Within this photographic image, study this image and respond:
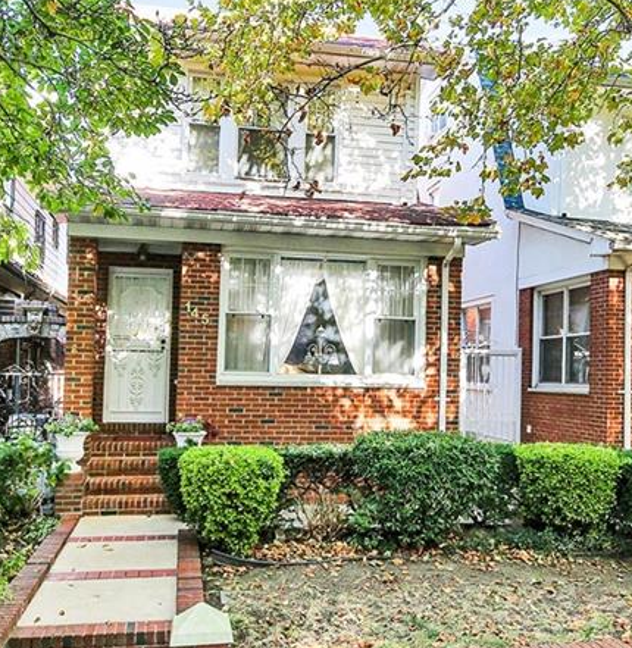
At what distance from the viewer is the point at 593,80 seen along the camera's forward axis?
7.13 m

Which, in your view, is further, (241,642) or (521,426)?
(521,426)

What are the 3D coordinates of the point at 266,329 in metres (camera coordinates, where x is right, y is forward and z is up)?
(-0.71, 8.85, -0.05)

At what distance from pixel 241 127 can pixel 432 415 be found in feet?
17.0

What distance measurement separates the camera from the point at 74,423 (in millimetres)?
7216

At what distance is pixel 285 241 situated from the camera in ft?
28.3

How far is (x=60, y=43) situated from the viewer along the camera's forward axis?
500 centimetres

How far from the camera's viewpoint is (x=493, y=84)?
736cm

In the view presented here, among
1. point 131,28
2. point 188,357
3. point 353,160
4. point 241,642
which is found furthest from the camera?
point 353,160

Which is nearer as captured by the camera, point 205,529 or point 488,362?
point 205,529

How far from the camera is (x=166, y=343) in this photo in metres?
8.68

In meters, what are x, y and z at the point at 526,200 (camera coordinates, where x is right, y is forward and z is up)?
(3.89, 12.40, 2.38)

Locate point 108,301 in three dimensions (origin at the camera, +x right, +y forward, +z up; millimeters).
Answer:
(-2878, 8494, 312)

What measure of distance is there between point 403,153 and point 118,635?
8256mm

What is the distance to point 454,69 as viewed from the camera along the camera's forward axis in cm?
690

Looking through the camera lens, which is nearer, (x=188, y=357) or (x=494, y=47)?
(x=494, y=47)

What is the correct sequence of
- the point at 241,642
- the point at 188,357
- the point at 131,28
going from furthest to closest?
the point at 188,357 > the point at 131,28 > the point at 241,642

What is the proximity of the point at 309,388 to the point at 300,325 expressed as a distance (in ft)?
2.86

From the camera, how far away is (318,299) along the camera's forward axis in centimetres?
907

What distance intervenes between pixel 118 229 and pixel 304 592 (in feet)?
15.4

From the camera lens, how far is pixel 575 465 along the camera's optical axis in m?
7.01

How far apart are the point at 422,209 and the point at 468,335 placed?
5.86 m

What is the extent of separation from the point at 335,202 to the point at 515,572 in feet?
18.3
